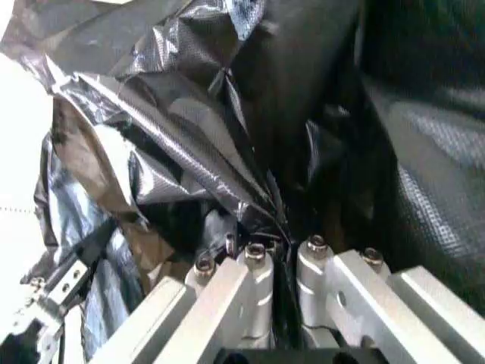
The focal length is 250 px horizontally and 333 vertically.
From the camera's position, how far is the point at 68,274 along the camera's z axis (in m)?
0.184

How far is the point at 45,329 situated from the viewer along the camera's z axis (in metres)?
0.168

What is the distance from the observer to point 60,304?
0.174 meters

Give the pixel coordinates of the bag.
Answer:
[189, 129]
